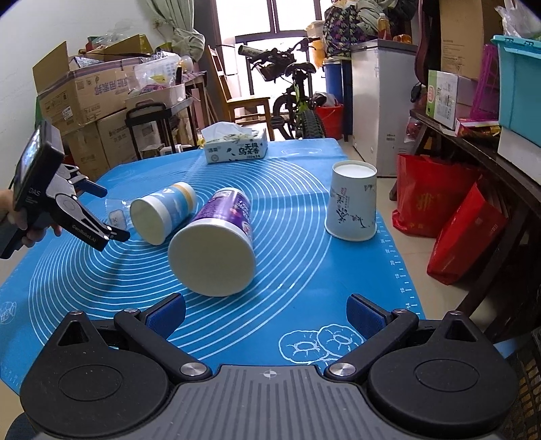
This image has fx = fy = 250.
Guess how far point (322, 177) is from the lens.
About 42.7 cm
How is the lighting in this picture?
Bright, with daylight from the windows behind
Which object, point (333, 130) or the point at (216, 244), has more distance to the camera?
Point (333, 130)
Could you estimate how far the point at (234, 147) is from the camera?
About 51.3 cm
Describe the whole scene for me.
A blue table with a pattern of curved white lines holds several cylindrical containers and a small white and blue box, with black gripper parts in the foreground. On the left, a hand holds a black device near the table. Behind the table are cardboard boxes, a wooden chair, a bicycle and red bags in a cluttered room.
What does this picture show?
It shows black gripper parts in front of a blue table with several cylindrical containers on it, in a cluttered room.
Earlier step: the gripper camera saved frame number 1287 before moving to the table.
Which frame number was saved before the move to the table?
Frame 1287
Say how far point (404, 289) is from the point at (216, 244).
About 18.3 cm
